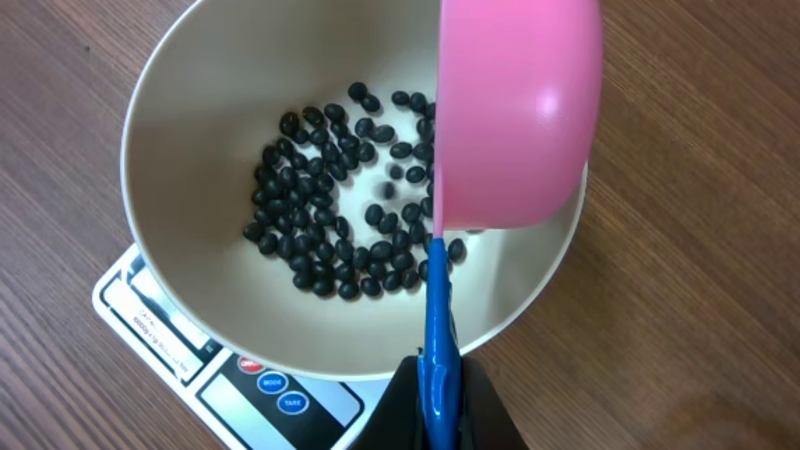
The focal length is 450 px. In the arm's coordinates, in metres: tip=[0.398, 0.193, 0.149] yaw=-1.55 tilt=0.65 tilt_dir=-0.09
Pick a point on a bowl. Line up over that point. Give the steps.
Bowl: pixel (155, 118)
Where the gripper would land: (417, 339)
Offset right in the picture ≈ -0.102 m
Offset up in the picture ≈ 0.083 m
Picture right, in the arm's axes = (cos(yaw), sin(yaw)) = (cos(-1.55), sin(-1.55)) = (0.021, -1.000)
Picture up, in the arm's axes = (-sin(yaw), cos(yaw)) = (1.000, 0.021)
Move = offset right × picture right + offset up × picture up = -0.102 × (0.021, -1.000) + 0.083 × (1.000, 0.021) = (0.081, 0.104) m
Target = tip + move = (0.398, 0.193) + (0.081, 0.104) = (0.479, 0.297) m
Length of the move = √(0.081² + 0.104²) = 0.132 m
Lined up to begin with (within 0.02 m)? 0.132 ≥ 0.02, so no
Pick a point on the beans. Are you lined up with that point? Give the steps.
Beans: pixel (335, 227)
Where the gripper would land: (417, 339)
Offset right in the picture ≈ -0.042 m
Offset up in the picture ≈ 0.053 m
Picture right, in the arm's axes = (cos(yaw), sin(yaw)) = (cos(-1.55), sin(-1.55)) = (0.021, -1.000)
Picture up, in the arm's axes = (-sin(yaw), cos(yaw)) = (1.000, 0.021)
Move = offset right × picture right + offset up × picture up = -0.042 × (0.021, -1.000) + 0.053 × (1.000, 0.021) = (0.052, 0.043) m
Target = tip + move = (0.398, 0.193) + (0.052, 0.043) = (0.450, 0.236) m
Length of the move = √(0.052² + 0.043²) = 0.067 m
Lined up (within 0.02 m)? 0.067 ≥ 0.02, so no
